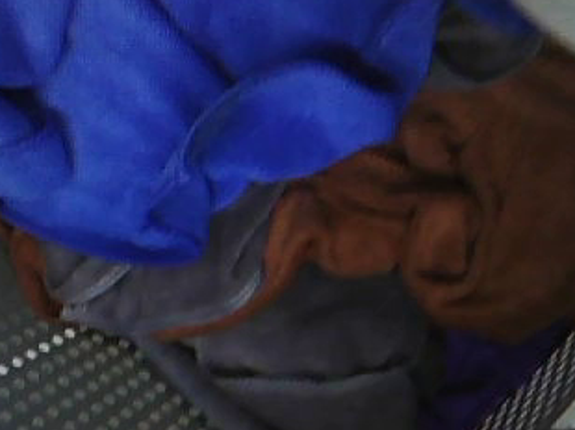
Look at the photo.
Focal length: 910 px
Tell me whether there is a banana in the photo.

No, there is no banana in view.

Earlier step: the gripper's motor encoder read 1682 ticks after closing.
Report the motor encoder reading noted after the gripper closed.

1682 ticks

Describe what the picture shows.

A pile of crumpled blue, brown, grey and purple cloths rests in what looks like a grey perforated basket.

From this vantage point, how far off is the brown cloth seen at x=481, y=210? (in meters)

~0.400 m

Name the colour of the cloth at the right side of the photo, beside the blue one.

The cloth at the right is brown.

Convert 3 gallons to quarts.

12 quarts

